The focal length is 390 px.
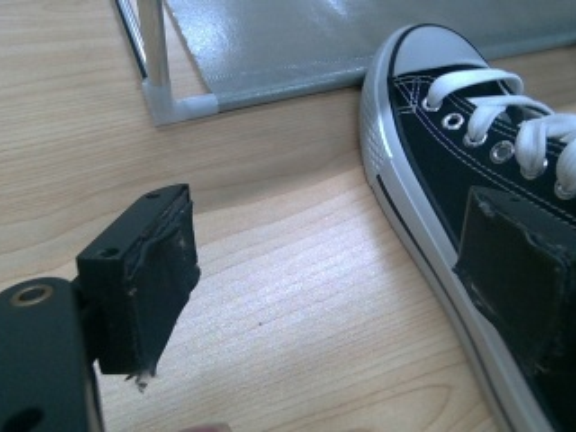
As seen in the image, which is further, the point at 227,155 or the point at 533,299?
the point at 227,155

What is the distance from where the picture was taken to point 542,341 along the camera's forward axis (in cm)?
7.3

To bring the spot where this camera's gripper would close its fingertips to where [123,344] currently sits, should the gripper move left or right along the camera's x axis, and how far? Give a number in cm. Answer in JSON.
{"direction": "left", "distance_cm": 4.0}

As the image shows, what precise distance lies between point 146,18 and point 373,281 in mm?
151

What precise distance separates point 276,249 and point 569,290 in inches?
5.10

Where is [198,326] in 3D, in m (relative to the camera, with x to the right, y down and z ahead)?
(-0.036, 0.045, 0.161)

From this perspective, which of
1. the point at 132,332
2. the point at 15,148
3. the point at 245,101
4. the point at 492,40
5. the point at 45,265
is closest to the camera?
the point at 132,332

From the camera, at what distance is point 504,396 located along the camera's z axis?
15.0 centimetres

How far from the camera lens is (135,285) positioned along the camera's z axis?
0.074 metres

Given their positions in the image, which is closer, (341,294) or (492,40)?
(341,294)

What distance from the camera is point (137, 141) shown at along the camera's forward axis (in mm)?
206

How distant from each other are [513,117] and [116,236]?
0.173m

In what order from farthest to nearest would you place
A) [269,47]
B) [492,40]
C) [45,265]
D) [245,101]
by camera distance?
[492,40] → [269,47] → [245,101] → [45,265]

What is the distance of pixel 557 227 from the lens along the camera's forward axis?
0.077 metres

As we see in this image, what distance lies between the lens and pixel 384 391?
157 millimetres

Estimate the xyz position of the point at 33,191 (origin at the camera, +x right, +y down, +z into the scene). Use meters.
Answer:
(-0.117, -0.011, 0.183)

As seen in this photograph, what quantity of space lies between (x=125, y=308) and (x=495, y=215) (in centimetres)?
8.0

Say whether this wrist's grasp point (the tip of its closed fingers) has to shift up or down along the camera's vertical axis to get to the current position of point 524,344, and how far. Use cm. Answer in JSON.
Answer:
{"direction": "down", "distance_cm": 3.1}

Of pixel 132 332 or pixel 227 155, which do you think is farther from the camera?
pixel 227 155

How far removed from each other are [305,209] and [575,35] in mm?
313

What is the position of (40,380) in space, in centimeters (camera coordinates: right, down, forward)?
(-3.3, 2.2, 5.3)

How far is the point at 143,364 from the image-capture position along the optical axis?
76mm

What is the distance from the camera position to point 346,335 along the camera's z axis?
6.57 inches

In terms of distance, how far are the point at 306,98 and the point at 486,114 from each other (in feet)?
0.355

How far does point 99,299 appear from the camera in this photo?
0.072 metres

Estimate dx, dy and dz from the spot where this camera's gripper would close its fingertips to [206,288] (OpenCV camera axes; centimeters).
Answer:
(-4.4, 3.6, 6.3)

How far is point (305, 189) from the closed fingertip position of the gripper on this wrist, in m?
0.098
